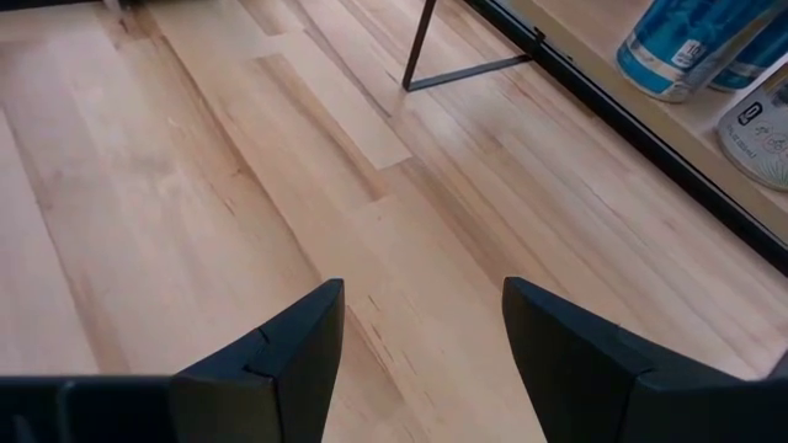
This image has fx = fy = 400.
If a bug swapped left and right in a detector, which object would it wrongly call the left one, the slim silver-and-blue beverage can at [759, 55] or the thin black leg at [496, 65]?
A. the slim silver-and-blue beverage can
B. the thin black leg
A.
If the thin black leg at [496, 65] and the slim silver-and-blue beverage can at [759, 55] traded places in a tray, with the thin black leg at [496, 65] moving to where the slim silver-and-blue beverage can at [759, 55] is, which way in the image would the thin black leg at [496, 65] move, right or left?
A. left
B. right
B.
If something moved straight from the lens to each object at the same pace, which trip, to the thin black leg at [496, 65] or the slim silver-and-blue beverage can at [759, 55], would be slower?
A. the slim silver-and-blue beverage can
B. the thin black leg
B.
